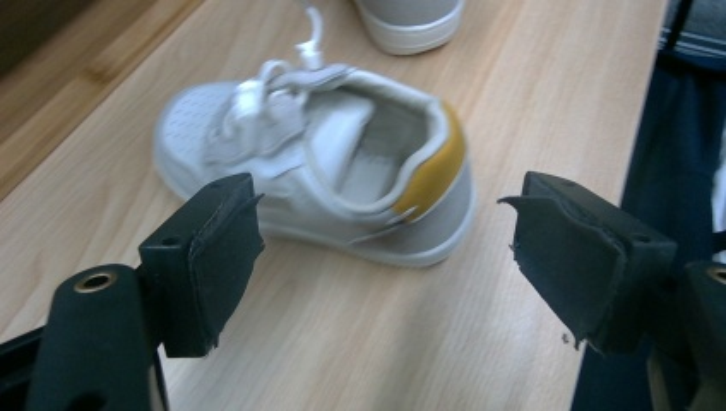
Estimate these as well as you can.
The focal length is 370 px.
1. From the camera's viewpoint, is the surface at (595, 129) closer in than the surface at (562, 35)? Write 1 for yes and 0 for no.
1
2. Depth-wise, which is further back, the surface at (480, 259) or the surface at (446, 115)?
surface at (480, 259)
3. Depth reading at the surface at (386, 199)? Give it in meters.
0.126
